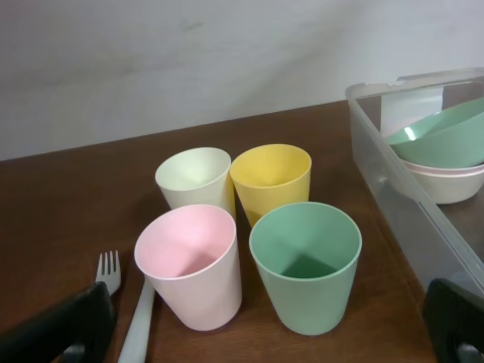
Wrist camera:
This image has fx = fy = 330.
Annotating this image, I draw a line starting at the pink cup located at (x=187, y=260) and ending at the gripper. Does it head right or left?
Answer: right
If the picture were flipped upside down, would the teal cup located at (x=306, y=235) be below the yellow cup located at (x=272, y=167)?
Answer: no
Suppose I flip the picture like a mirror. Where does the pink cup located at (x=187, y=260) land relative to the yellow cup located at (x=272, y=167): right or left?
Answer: right
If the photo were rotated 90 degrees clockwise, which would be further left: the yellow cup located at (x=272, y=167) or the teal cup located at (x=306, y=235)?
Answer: the teal cup
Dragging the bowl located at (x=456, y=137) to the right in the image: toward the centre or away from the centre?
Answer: away from the centre
